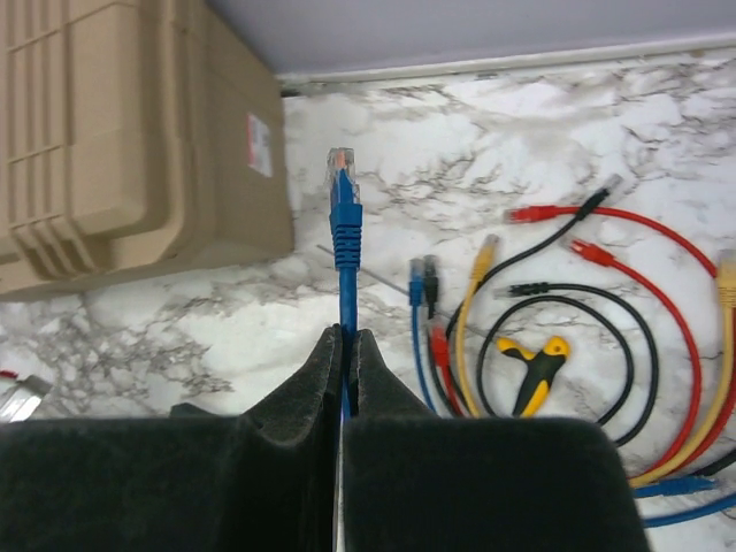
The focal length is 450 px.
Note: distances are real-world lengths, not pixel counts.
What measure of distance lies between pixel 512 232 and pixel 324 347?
31.8cm

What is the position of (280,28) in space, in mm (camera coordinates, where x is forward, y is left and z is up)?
(411, 84, 231)

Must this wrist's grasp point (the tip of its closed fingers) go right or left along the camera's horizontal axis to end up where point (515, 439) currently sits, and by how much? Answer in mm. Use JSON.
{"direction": "right", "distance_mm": 16}

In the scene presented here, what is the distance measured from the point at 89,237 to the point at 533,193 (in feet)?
1.145

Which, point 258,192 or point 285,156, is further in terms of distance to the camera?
point 285,156

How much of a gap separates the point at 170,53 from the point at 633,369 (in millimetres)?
418

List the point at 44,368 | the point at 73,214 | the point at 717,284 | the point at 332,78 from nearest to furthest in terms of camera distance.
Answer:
the point at 73,214 < the point at 717,284 < the point at 332,78 < the point at 44,368

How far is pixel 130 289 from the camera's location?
1.822ft

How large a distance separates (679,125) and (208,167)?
372 millimetres

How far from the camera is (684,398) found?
0.346 m

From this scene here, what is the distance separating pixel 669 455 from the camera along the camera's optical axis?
1.114 feet

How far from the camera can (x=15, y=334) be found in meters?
0.625

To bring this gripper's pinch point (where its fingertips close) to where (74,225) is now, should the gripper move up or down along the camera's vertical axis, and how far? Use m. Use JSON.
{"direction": "up", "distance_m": 0.054}

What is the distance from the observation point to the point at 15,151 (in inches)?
12.34

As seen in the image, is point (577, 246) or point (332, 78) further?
point (332, 78)

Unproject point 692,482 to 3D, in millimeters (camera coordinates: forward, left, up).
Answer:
(331, -239, -151)

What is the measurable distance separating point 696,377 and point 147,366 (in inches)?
21.77

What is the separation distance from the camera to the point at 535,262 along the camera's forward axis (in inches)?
15.43

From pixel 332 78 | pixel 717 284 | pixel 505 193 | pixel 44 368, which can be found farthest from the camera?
pixel 44 368

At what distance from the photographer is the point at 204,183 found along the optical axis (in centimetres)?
31.7

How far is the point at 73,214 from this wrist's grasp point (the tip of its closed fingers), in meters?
0.242

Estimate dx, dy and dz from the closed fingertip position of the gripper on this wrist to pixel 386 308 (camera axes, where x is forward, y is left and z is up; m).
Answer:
(0.288, -0.021, -0.009)

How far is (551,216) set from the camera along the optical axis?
1.264 ft

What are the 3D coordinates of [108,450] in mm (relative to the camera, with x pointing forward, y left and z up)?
(32, 19, -12)

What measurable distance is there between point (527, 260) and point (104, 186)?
32.8 cm

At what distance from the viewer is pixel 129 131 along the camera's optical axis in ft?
0.921

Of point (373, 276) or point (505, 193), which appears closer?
point (505, 193)
